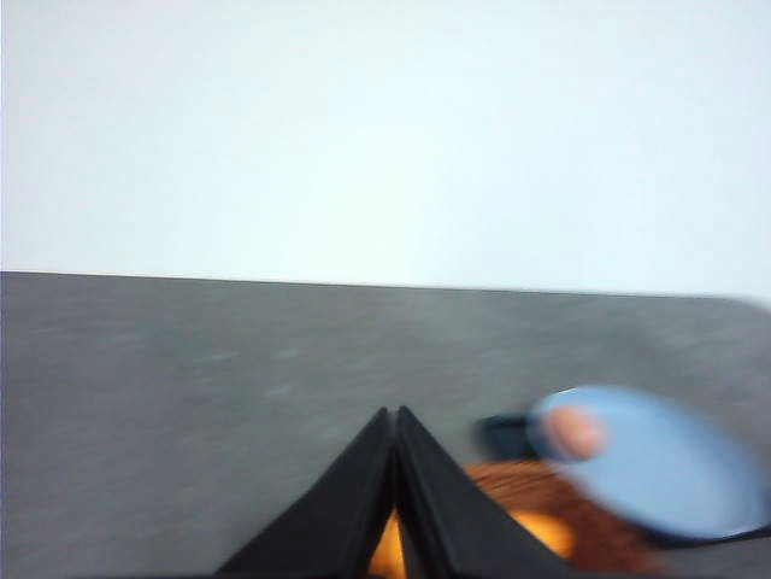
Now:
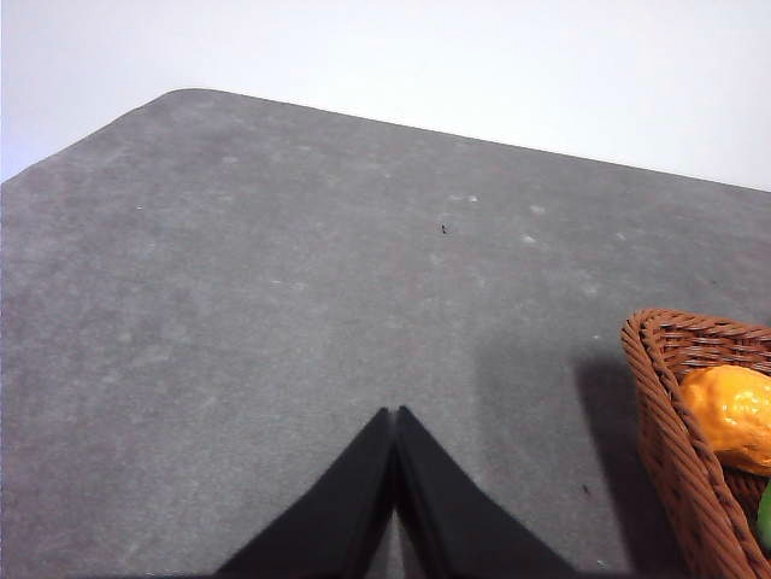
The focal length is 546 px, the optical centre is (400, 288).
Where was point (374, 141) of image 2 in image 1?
[113, 302]
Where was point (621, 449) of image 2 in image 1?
out of view
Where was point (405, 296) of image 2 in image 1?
[140, 495]
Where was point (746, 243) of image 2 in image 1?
[449, 347]
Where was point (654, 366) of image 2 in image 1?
hidden
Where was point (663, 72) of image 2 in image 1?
[371, 210]
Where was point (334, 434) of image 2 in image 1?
out of view
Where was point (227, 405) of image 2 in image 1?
out of view
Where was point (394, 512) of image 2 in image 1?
on the gripper
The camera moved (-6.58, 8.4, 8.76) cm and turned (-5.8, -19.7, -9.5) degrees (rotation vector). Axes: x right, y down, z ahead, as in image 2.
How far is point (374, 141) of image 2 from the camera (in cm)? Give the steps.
Match in image 1: (113, 302)
Lens distortion: small
Corrected for the turn = (113, 302) rotated by (5.8, 19.7, 9.5) degrees = (327, 220)
Shift in y = 220 - 141 = 79 px
Pixels from centre = 220 - 288 = -68 px
Depth = (focal length · move down - pixels from centre · move ahead) / shift = (546 · 8.4 - (-68) · 8.76) / 79 = (4586.4 - (-595.68)) / 79 = 5182.08 / 79 = 65.6 cm
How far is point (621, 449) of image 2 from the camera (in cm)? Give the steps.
Match in image 1: out of view, so can't triangulate
Depth by eye ≈ 29.9 cm
